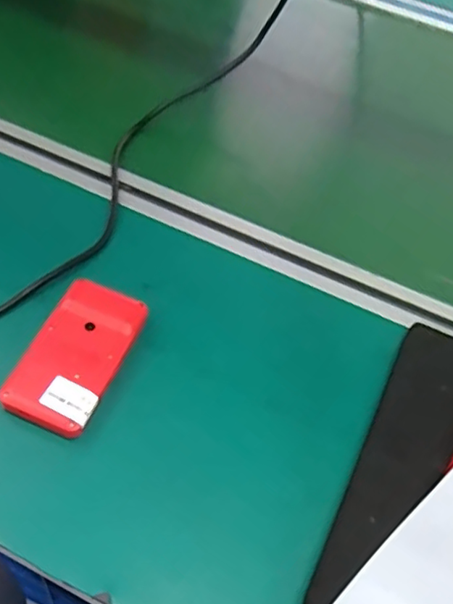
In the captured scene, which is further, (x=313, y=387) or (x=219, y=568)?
(x=313, y=387)

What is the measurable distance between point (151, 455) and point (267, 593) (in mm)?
117

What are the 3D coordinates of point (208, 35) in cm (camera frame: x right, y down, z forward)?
(-3.9, -41.1, 105.9)

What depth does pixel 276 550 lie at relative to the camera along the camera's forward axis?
35.0 centimetres

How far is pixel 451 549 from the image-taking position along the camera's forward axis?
0.24 m

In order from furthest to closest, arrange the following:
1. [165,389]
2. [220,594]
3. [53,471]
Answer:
[165,389] > [53,471] > [220,594]

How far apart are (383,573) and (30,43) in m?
1.56

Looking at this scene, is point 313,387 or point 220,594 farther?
point 313,387

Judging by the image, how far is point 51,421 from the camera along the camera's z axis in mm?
366

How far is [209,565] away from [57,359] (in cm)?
17.3

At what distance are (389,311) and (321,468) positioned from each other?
6.24 inches

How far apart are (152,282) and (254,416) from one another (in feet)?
0.47

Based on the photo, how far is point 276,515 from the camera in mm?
370

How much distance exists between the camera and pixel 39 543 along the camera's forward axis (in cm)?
32.7

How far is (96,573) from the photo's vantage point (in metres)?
0.32

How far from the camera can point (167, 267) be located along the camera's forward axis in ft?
1.64

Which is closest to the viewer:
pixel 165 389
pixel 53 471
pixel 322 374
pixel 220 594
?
pixel 220 594

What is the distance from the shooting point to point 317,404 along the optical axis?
43.9 centimetres

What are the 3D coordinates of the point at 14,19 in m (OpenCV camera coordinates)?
(-0.512, -0.649, 1.490)

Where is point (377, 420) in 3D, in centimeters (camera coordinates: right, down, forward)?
(10.7, 8.8, 42.6)

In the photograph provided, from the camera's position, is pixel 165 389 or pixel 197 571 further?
pixel 165 389

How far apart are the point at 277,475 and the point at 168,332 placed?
0.14 m

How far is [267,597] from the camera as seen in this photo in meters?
0.33
